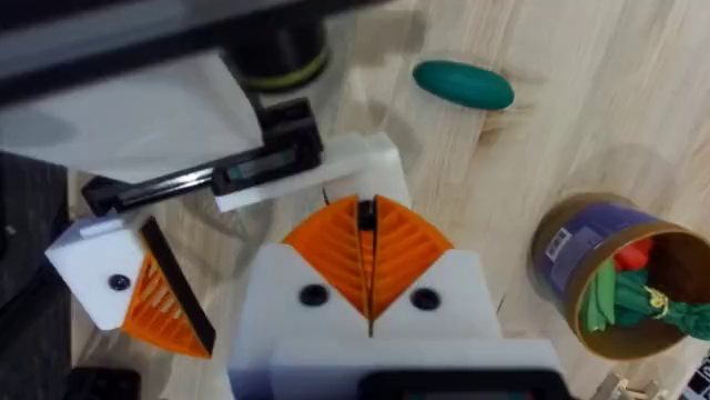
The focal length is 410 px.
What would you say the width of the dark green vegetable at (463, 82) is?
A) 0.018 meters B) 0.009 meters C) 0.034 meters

C)

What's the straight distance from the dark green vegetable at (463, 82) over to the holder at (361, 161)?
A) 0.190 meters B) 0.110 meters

A)

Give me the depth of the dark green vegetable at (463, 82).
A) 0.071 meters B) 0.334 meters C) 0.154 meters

B)

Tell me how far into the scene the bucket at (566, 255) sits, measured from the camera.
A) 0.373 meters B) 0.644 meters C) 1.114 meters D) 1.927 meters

A)

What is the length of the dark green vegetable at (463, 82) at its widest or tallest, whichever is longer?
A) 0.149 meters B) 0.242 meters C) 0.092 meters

C)

